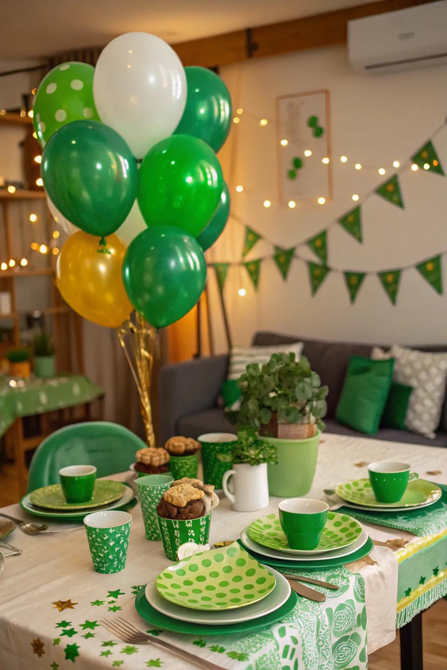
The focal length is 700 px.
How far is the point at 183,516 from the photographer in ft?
3.72

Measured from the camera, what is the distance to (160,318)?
171cm

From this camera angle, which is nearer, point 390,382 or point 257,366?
point 257,366

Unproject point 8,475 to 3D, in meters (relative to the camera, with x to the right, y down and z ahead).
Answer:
(-1.34, 0.88, 4.41)

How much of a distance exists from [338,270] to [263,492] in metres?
2.89

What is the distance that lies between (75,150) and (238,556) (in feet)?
3.21

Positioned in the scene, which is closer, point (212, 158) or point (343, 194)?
point (212, 158)

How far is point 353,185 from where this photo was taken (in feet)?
13.2

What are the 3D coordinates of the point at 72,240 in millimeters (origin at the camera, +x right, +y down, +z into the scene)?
(-400, -250, 1859)

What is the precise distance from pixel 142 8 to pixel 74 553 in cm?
335

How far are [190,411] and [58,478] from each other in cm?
206

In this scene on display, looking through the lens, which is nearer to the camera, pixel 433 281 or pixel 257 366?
pixel 257 366

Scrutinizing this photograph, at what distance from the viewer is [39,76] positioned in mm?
5027

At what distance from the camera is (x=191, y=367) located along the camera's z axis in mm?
3871

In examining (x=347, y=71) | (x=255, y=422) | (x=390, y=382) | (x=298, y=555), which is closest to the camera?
(x=298, y=555)

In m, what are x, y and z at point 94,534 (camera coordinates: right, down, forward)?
(-0.20, 0.31, 1.10)

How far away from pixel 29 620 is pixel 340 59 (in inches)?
147

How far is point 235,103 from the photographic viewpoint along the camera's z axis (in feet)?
14.8

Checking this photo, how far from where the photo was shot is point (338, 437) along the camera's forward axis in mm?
2004

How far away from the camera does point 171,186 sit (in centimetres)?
163

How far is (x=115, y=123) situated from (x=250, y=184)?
282 centimetres

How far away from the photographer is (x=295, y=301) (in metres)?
4.36

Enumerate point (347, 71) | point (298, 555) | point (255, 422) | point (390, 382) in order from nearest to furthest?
point (298, 555) → point (255, 422) → point (390, 382) → point (347, 71)
